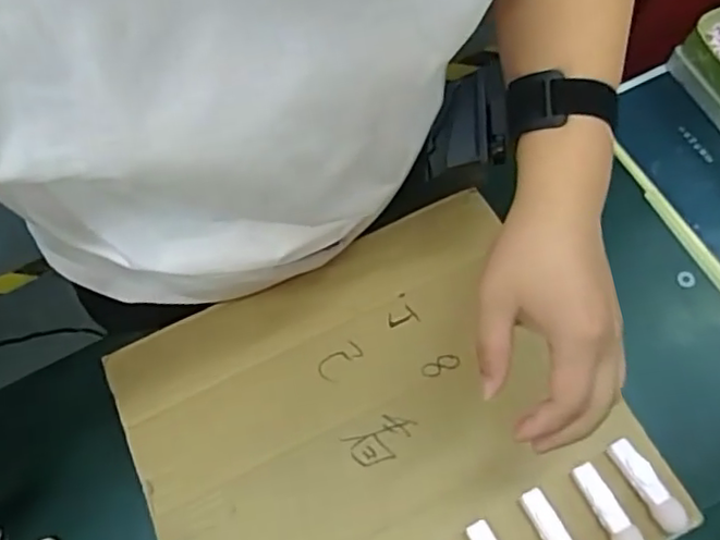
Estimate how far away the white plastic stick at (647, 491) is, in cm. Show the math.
Edge pixels: (614, 441), (684, 532)
Physical size ~ 7.9 cm
Size in the image = sqrt((684 - 614)**2 + (532 - 441)**2) = 115 px
Focal length ~ 670 px
Distance from the camera = focal length * physical size / size in the image = 670 * 7.9 / 115 = 46.0 cm
